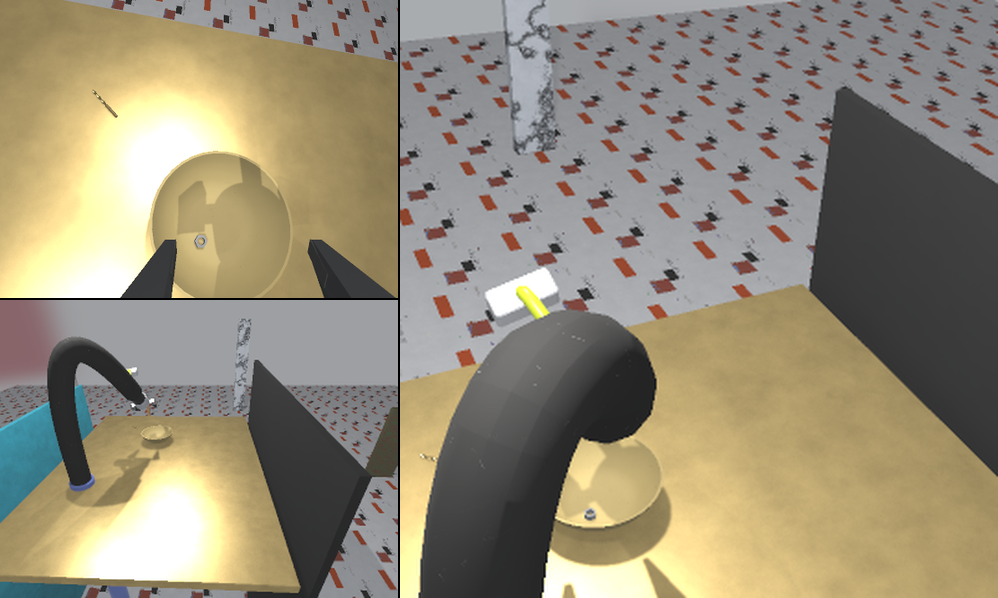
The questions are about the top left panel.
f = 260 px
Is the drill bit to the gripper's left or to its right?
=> left
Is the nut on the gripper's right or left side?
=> left
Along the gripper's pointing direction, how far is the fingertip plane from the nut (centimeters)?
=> 11.7
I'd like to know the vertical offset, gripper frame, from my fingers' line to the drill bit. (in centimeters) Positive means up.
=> 0.9
